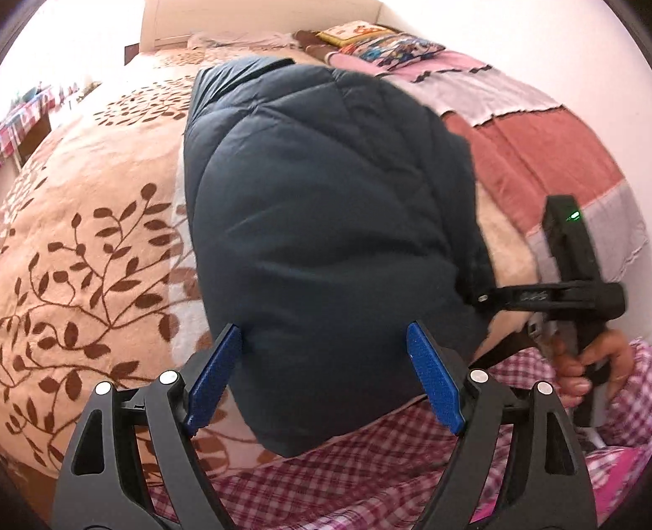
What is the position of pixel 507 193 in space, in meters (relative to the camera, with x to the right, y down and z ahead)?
(0.382, -0.150, 0.420)

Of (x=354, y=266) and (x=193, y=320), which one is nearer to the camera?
(x=354, y=266)

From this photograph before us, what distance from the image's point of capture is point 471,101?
23.57 inches

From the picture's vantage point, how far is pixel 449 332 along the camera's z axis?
0.142 m

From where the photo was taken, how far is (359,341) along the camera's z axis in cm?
12.2

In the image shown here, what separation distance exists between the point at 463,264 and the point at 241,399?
0.559ft

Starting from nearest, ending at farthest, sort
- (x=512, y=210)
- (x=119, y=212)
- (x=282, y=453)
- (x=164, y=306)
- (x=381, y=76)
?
1. (x=282, y=453)
2. (x=164, y=306)
3. (x=119, y=212)
4. (x=512, y=210)
5. (x=381, y=76)

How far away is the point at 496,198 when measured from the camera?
445 millimetres

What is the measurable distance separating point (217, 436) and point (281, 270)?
14.0 cm

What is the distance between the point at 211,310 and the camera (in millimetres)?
138

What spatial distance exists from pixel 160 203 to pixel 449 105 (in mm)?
839

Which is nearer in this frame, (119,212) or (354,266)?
(354,266)

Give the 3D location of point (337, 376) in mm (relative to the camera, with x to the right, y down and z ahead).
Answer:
(6, 56, 120)

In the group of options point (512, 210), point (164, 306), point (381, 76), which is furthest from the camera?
point (381, 76)

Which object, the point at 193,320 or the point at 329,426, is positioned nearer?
the point at 329,426

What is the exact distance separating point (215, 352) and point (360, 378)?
0.073m

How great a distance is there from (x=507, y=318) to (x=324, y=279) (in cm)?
31.2

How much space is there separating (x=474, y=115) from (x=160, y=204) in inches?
32.74

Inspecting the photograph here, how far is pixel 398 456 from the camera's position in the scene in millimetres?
219

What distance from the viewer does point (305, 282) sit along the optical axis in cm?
12.3

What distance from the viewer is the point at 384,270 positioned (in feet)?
0.432

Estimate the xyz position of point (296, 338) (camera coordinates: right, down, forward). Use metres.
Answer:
(-0.015, 0.036, 0.120)

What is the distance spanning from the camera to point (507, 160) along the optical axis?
0.495m
